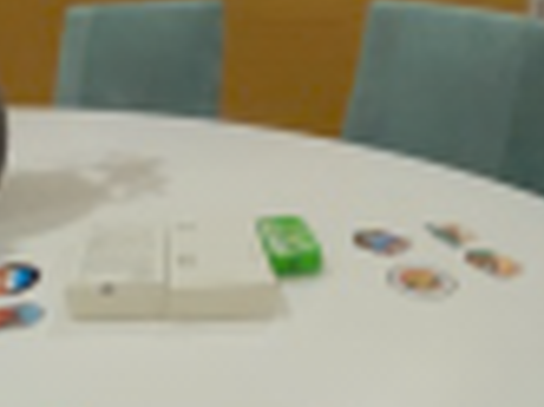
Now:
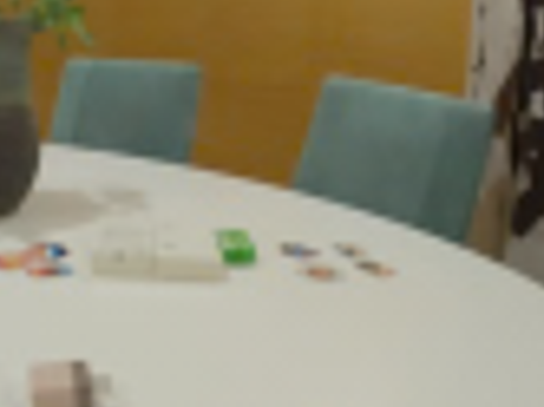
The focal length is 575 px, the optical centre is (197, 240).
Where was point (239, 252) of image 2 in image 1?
[295, 258]
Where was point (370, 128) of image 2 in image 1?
[433, 57]
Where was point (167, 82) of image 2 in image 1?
[184, 22]
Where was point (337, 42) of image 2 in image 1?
out of view
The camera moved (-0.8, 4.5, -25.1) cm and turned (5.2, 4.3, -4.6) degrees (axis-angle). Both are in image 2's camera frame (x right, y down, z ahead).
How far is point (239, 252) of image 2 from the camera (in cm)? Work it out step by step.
Match in image 1: (295, 258)
Lens distortion: small
Corrected for the turn = (295, 258) rotated by (-5.2, -4.3, 4.6) degrees = (248, 316)
Parallax in y = 316 - 252 = 64 px
Pixels from centre = 316 - 240 = 76 px
Depth = (focal length * move down - pixels from centre * move ahead) / parallax = (575 * 4.5 - 76 * (-25.1)) / 64 = (2587.5 - (-1907.6)) / 64 = 4495.1 / 64 = 70.2 cm
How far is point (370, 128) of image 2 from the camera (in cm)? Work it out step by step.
Match in image 1: (433, 57)
Lens distortion: too large to triangulate
Depth by eye ~ 137.6 cm
